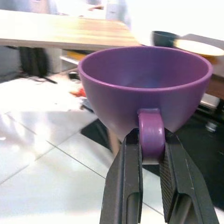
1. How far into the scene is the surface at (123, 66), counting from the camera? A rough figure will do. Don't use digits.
Eighteen centimetres.
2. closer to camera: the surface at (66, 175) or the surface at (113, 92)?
The surface at (113, 92).
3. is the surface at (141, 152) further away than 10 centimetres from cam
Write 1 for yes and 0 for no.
0
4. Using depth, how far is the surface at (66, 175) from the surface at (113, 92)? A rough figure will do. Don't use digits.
Ninety centimetres.
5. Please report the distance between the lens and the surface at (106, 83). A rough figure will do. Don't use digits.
Ten centimetres.
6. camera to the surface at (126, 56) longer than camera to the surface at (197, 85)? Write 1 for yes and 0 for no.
1
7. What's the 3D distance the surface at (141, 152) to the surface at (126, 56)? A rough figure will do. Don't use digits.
Twelve centimetres.
